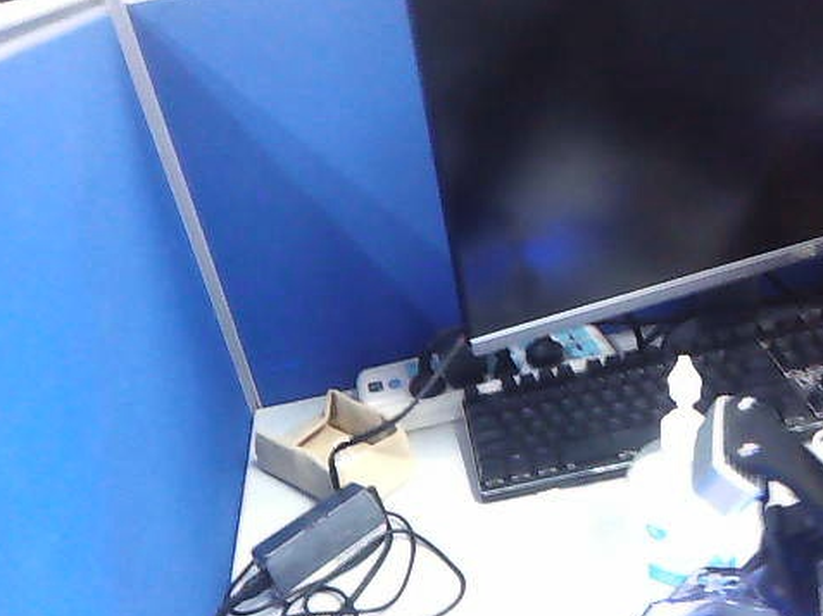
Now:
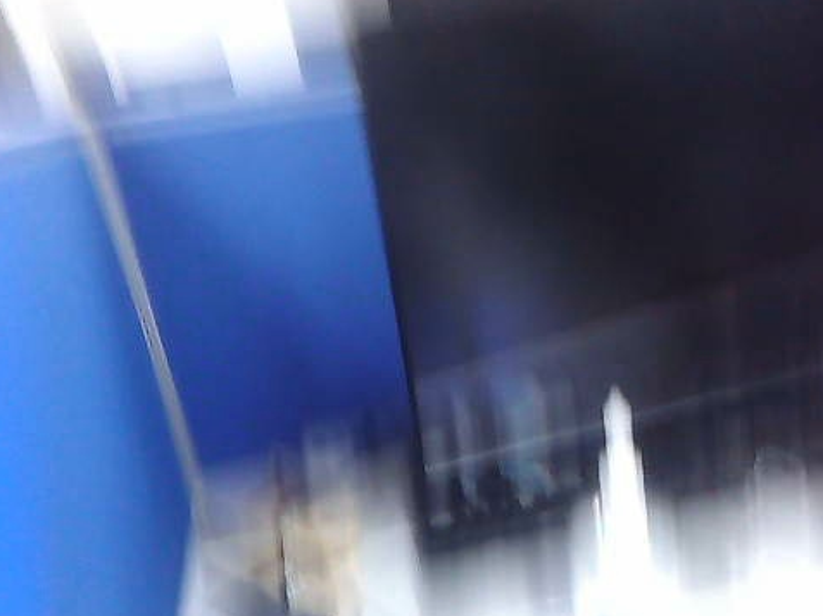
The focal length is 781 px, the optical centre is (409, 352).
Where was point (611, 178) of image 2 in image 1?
[681, 22]
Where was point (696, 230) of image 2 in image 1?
[777, 79]
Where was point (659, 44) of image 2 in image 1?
out of view
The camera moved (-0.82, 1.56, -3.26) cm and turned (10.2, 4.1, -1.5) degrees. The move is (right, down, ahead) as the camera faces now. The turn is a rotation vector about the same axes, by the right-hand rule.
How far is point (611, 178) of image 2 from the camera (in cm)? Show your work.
Same point in image 1: (681, 22)
Lens distortion: small
Without the rotation = (681, 22) rotated by (-10.2, -4.1, 1.5) degrees = (613, 187)
Shift in y = 187 - 178 = 9 px, too small to triangulate
Depth by eye ≈ 66.3 cm
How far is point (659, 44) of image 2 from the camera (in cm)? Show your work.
Same point in image 1: out of view, so can't triangulate
Depth by eye ≈ 63.9 cm
